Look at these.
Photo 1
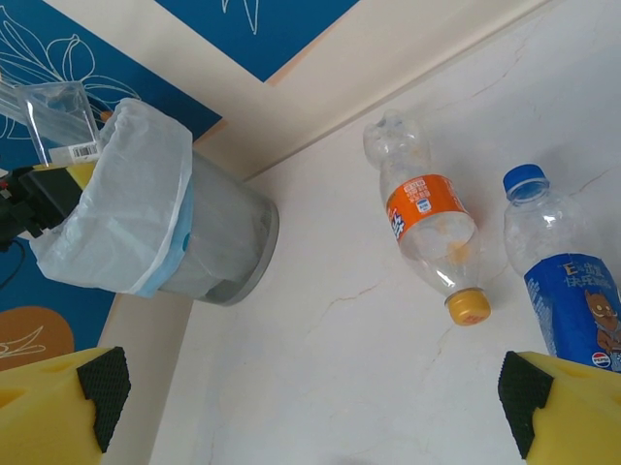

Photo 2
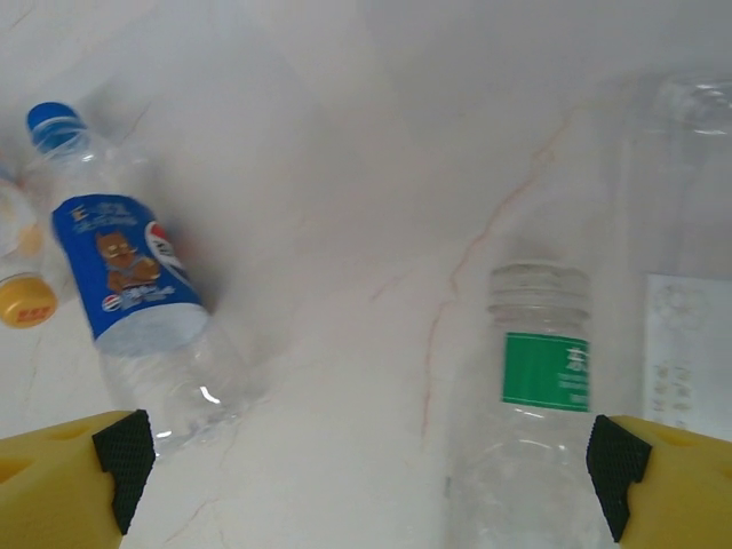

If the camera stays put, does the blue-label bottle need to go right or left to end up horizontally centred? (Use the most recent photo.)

right

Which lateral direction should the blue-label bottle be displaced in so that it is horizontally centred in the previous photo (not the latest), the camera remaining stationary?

left

